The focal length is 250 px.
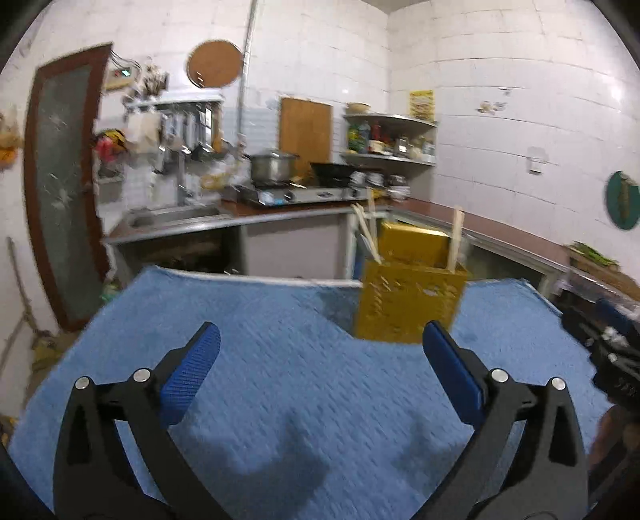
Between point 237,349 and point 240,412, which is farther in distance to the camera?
point 237,349

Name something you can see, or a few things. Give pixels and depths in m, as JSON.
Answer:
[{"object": "holder", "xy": [410, 304], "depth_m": 0.326}]

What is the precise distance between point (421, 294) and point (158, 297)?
1.509 ft

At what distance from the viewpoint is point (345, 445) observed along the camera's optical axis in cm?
19.6

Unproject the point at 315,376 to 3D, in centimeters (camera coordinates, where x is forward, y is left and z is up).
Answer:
(28.7, 0.5, -15.4)

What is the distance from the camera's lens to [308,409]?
0.239 metres

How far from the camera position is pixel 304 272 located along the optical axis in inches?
53.66

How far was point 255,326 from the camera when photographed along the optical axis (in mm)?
370

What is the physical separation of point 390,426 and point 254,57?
1.844 meters

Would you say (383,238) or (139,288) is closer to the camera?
(383,238)

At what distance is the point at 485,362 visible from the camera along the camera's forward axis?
0.297 m

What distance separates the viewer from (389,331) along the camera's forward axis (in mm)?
347

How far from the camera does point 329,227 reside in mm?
1355

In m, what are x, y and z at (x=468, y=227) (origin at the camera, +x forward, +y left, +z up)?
(1.103, -0.767, 0.145)

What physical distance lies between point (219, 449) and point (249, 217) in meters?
0.927

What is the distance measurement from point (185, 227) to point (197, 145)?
593 millimetres

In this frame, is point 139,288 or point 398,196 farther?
point 398,196

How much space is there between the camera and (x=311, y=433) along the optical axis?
0.209 m
